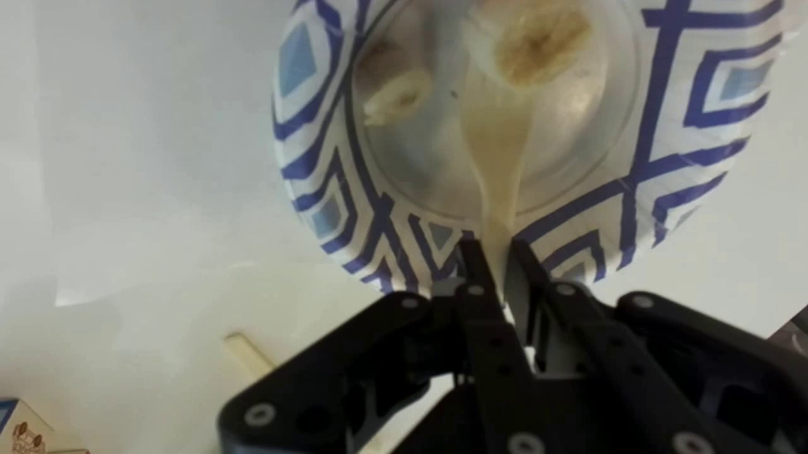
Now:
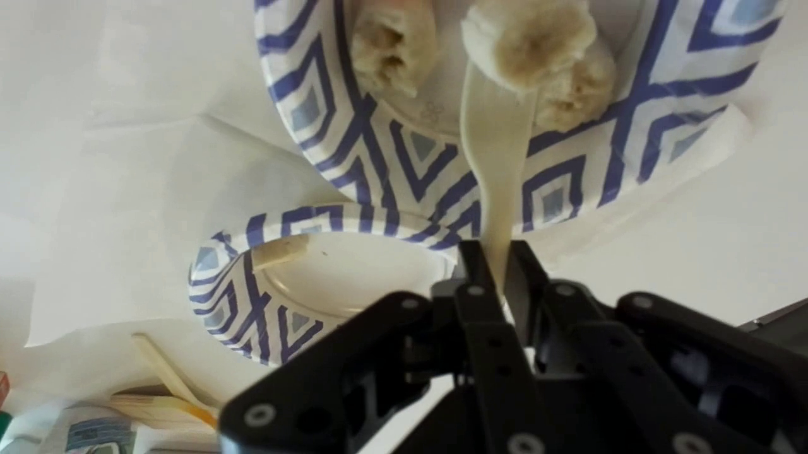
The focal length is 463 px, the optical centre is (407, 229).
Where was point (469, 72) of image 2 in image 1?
moved
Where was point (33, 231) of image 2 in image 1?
[54, 176]
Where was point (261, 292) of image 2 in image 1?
[379, 193]
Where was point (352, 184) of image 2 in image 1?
moved
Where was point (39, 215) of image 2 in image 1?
[53, 141]
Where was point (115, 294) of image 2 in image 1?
[187, 271]
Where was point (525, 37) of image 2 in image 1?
moved
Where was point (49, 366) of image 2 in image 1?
[134, 425]
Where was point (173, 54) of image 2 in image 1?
out of view
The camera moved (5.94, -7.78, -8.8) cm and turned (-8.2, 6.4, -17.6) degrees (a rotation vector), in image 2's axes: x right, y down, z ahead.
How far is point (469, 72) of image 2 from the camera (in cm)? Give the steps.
Match in image 1: it moved, so can't triangulate
Depth: about 16.1 cm
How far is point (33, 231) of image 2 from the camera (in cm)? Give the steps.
Match in image 1: (54, 176)
Lens distortion: small
With the camera's turn undone = (54, 176) rotated by (8.2, -6.4, 17.6) degrees = (-5, -31)
Parallax in y = -31 - 231 = -262 px
Pixels from centre = -31 - 229 = -260 px
Depth = (focal length * move down - pixels from centre * move ahead) / parallax = (463 * (-7.78) - (-260) * (-8.8)) / (-262) = (-3602.14 - 2288) / (-262) = -5890.14 / (-262) = 22.5 cm
